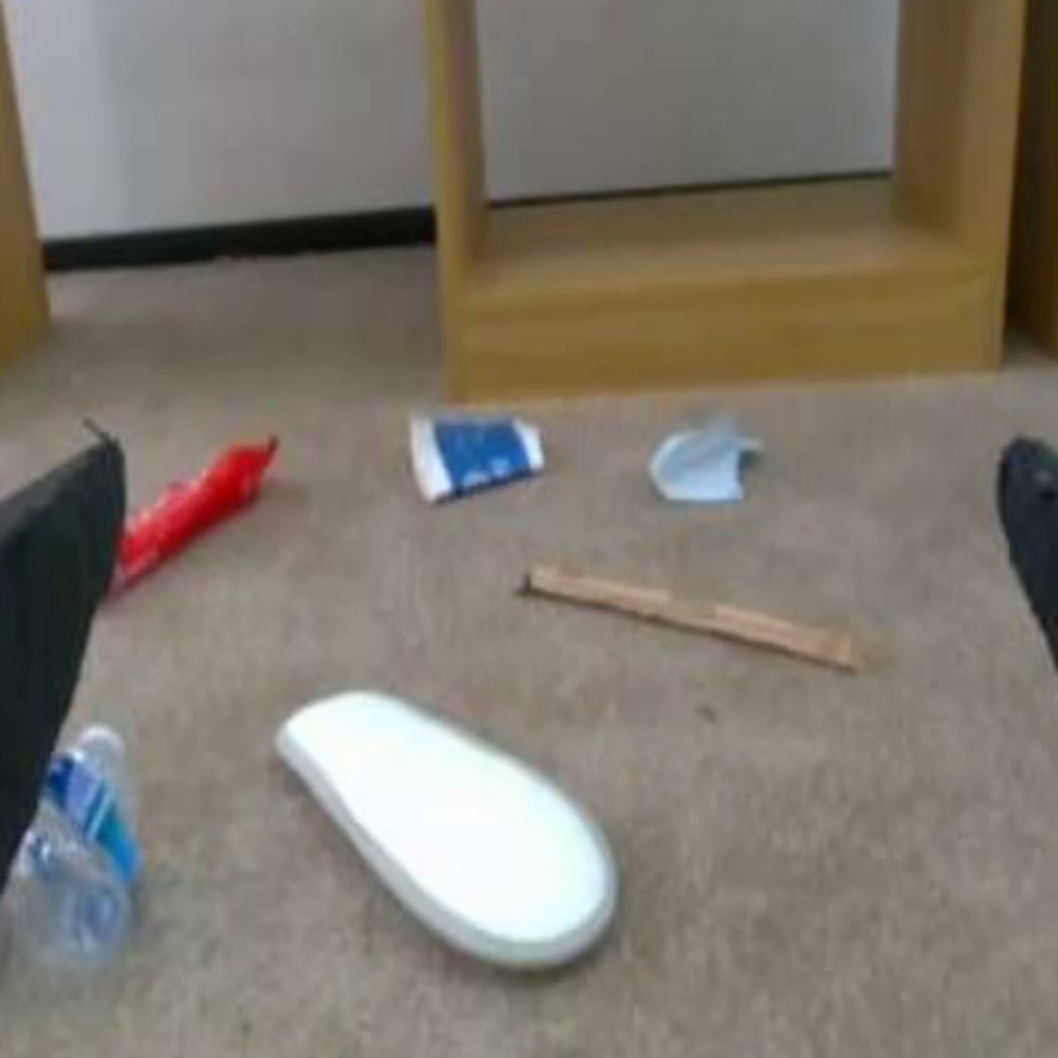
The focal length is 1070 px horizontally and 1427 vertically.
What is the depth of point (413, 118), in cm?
175.9
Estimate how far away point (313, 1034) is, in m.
0.52
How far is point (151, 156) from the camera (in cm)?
182.3
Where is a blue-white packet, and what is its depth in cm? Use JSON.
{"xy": [458, 455], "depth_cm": 101.7}
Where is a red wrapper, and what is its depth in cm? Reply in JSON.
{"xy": [191, 504], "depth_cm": 95.6}
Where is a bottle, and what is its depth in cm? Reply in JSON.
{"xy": [74, 877], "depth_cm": 56.2}
